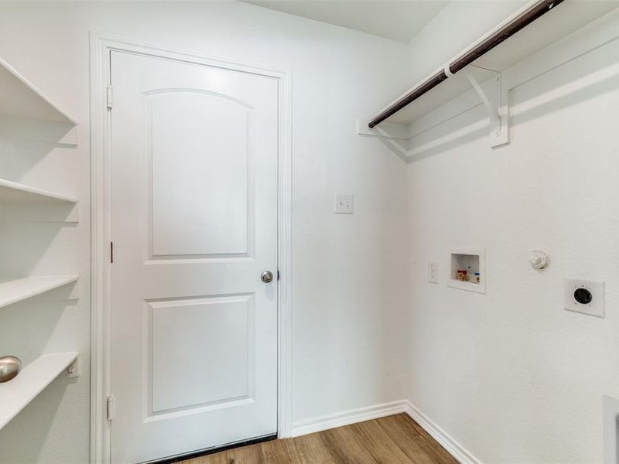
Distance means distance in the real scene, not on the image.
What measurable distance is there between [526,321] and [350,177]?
116cm

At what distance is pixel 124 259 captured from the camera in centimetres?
154

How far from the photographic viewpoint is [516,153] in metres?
1.25

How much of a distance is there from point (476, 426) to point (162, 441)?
156cm

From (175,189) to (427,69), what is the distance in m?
1.62

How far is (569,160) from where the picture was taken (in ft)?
3.47

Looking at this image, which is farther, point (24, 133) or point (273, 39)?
point (273, 39)

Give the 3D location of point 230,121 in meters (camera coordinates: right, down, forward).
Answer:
(-0.42, -0.60, 1.68)

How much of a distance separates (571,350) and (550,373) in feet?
0.44

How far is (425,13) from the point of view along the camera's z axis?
1.73m

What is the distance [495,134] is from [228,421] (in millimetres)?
1971

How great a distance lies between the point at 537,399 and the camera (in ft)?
3.82

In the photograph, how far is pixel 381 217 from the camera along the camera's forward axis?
192cm

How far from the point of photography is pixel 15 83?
1.11 m

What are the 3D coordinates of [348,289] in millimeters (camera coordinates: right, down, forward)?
(243, 352, 1857)

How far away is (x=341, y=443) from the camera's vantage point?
1676mm

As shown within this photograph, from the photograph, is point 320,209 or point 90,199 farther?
point 320,209

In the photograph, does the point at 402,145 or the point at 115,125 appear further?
the point at 402,145

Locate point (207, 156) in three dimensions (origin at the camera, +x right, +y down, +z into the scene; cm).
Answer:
(-53, -40, 165)

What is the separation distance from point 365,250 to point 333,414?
100 centimetres

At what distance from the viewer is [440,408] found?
1685 mm
